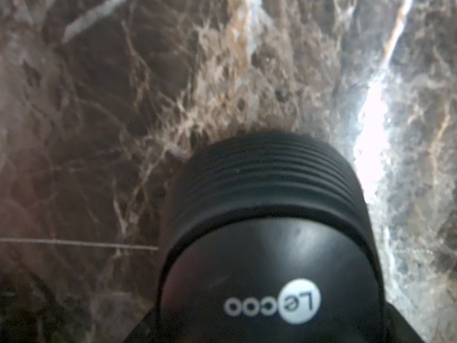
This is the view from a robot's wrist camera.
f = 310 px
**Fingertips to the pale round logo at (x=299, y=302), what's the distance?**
3.3 centimetres

